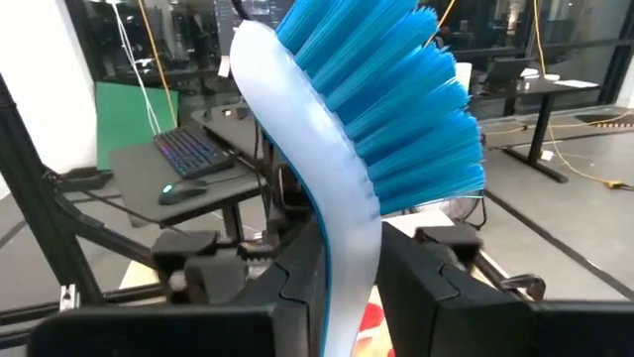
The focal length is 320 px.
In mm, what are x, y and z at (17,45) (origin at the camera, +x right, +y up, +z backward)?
(-2424, 1051, -2509)

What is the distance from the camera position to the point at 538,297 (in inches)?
22.93

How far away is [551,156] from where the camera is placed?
10.151ft

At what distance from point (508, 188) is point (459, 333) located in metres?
3.029

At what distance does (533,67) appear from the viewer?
287.7cm

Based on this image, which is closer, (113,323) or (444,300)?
(113,323)

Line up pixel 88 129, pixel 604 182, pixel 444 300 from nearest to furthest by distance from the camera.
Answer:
pixel 444 300 → pixel 604 182 → pixel 88 129

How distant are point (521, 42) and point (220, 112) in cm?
404.9

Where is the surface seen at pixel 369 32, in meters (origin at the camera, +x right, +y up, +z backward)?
(0.011, 0.034, -0.075)

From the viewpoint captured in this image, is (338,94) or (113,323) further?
(338,94)

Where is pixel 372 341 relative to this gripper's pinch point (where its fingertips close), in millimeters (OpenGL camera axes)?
(69, -242, -398)

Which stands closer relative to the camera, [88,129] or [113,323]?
[113,323]

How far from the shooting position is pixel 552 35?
3.972m

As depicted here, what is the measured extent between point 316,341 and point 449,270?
0.035 m

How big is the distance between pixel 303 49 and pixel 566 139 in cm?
440.8

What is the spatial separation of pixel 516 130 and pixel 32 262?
4.596 metres

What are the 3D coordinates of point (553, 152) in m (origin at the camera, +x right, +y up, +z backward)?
(2.333, 0.261, -3.210)

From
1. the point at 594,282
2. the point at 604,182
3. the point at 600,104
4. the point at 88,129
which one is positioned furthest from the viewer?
the point at 600,104

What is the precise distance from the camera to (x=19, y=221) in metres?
2.349

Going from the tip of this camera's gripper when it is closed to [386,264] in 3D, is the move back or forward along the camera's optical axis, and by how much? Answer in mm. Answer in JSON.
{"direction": "back", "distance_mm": 24}

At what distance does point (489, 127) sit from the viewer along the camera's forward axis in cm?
386.6

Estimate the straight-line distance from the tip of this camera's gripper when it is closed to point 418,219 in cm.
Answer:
75.2

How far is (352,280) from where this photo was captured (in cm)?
8.9

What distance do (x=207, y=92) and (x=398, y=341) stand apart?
11.733 ft

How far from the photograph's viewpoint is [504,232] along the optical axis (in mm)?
2136

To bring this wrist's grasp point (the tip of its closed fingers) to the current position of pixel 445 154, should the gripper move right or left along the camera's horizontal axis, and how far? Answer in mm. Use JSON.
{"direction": "right", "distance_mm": 21}

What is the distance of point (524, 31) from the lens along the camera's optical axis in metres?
3.794
